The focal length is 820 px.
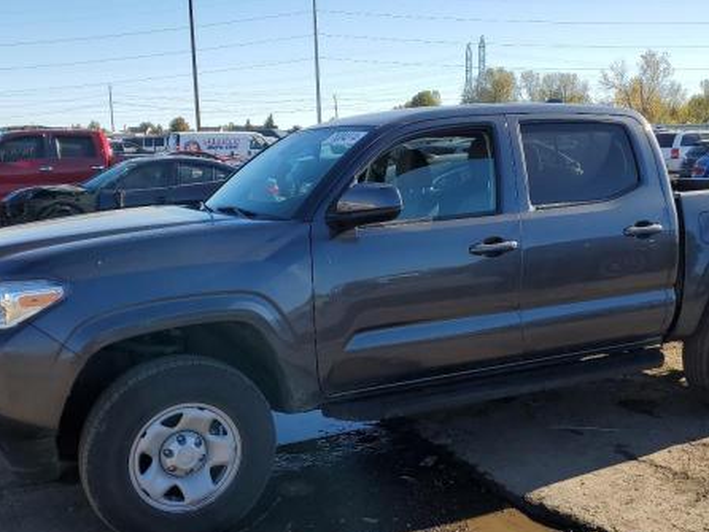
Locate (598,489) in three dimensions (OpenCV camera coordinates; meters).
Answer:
(1.23, 1.13, 4.08)

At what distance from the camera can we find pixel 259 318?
3663mm

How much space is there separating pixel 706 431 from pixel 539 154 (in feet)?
6.51

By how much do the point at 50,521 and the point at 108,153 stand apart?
1419 cm

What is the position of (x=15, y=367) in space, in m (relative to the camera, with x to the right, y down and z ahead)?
(-1.36, 0.41, 3.34)

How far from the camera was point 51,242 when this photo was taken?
12.2 ft

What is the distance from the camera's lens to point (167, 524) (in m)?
3.59

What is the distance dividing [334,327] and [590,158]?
77.4 inches

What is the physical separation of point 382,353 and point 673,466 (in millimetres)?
1754

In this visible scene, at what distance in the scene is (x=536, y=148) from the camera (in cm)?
459

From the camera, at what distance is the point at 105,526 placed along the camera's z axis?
3.84 metres

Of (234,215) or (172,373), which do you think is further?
(234,215)

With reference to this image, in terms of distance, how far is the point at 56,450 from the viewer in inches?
142

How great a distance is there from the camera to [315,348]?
3.82 m

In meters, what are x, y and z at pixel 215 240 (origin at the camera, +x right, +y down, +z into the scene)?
(-0.62, -0.11, 3.70)

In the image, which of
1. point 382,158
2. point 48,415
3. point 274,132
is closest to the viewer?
point 48,415

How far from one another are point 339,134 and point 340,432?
185cm

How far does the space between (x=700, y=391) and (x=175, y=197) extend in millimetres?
6305

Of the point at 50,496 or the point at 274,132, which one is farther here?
the point at 274,132

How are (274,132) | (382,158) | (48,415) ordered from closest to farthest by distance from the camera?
(48,415), (382,158), (274,132)

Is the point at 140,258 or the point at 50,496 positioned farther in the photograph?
the point at 50,496

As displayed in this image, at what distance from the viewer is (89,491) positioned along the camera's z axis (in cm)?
347

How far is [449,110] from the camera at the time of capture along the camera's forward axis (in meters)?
4.45
